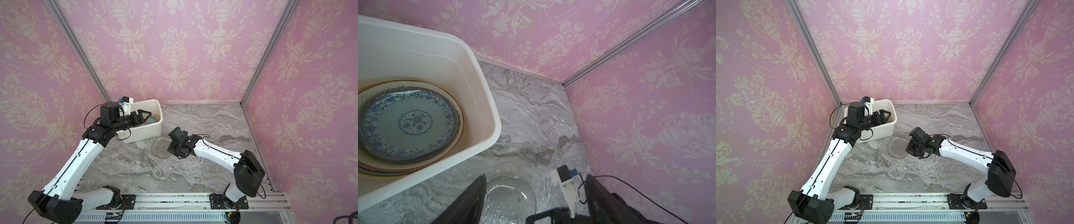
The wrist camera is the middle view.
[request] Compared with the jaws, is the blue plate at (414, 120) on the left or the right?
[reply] left
